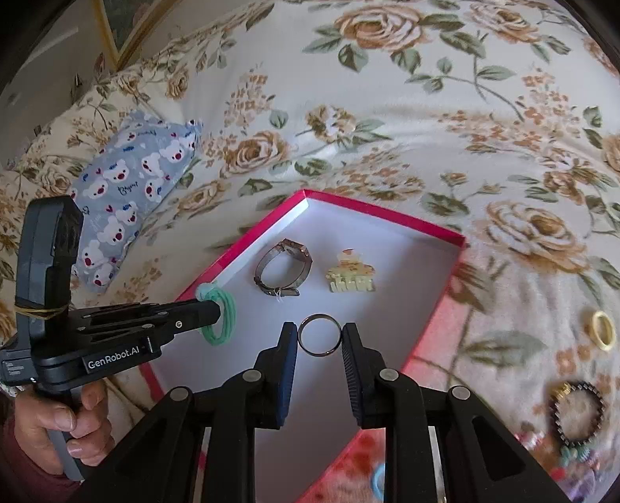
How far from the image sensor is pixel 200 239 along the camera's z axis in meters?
0.356

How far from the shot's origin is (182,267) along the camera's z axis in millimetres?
326

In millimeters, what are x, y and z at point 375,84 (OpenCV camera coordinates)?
(115, -304, 352)

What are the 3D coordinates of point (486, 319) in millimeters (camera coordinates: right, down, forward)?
(142, 52, 152)

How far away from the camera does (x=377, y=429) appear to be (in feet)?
0.400

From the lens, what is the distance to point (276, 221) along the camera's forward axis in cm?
29.1

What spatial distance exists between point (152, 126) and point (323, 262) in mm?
663

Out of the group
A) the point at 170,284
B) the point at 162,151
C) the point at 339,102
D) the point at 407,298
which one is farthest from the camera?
the point at 162,151

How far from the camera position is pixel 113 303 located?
13.51 inches

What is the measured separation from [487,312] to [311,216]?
0.223 meters

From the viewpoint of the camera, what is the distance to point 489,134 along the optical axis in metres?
0.298

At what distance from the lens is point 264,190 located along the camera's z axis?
0.405 metres

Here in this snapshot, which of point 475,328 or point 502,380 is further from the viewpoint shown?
point 475,328

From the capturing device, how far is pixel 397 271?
21.3 cm

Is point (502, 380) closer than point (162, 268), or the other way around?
point (502, 380)

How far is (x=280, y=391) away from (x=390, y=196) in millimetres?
278

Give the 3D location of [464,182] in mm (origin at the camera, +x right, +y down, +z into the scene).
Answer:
(201, -94, 262)

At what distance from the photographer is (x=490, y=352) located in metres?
0.132

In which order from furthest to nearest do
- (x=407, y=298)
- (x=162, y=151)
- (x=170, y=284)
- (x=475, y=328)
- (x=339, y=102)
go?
(x=162, y=151) → (x=339, y=102) → (x=170, y=284) → (x=407, y=298) → (x=475, y=328)

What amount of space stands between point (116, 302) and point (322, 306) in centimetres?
39.9

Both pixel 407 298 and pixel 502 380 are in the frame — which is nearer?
pixel 502 380

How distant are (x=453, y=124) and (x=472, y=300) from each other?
13.16 inches

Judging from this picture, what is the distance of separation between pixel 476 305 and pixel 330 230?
0.173 metres
